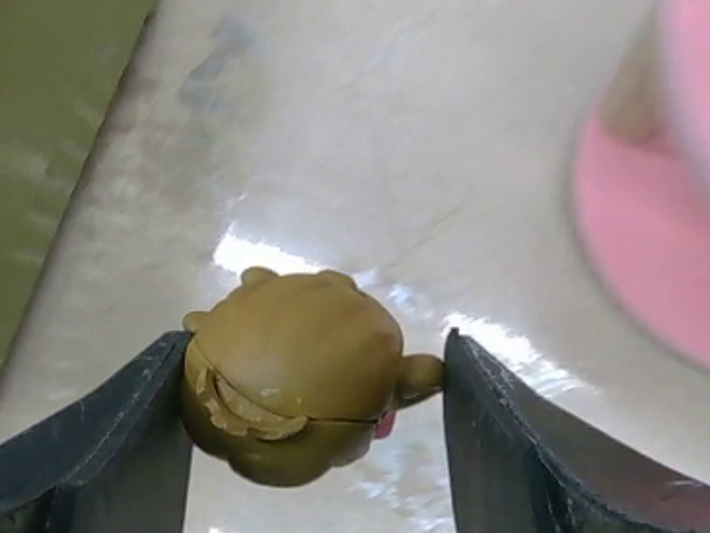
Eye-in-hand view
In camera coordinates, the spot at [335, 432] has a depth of 12.5cm.
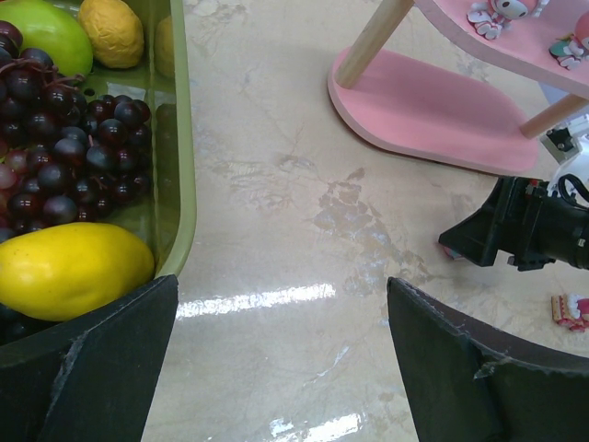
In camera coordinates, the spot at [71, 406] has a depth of 7.9cm.
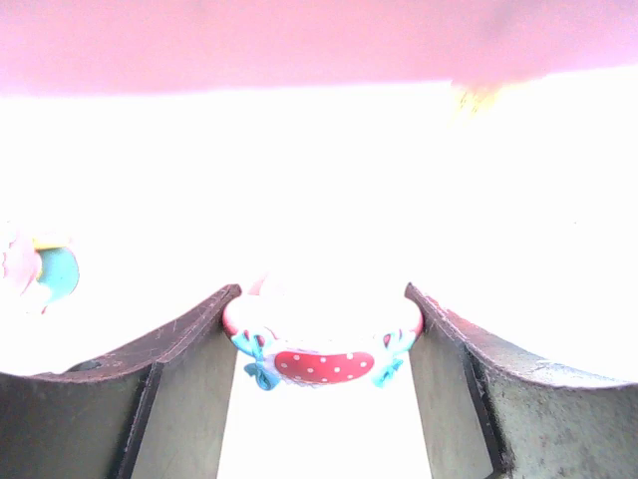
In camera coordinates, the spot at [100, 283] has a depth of 16.2cm.
